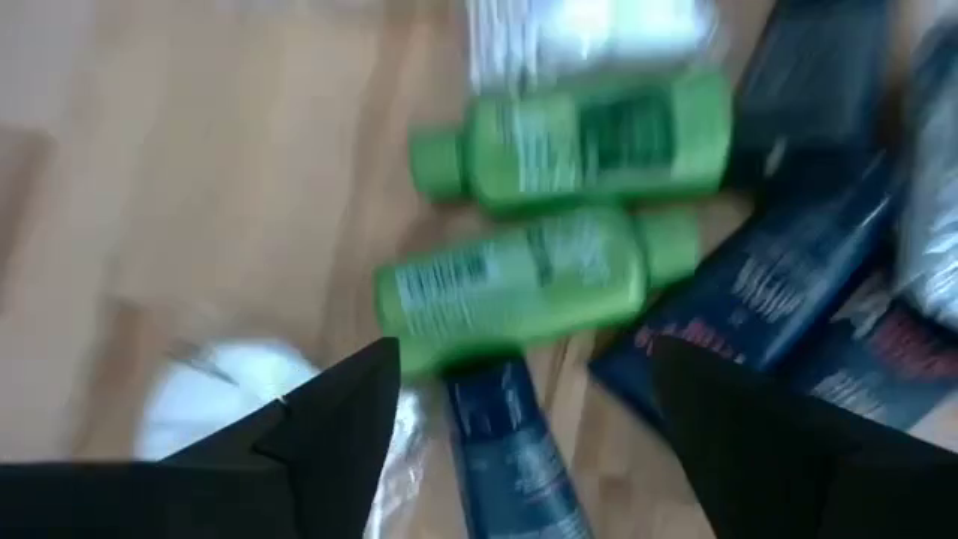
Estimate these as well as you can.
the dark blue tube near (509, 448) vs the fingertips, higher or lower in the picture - lower
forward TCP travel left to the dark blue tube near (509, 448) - 2 centimetres
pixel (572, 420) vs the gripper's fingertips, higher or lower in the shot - lower
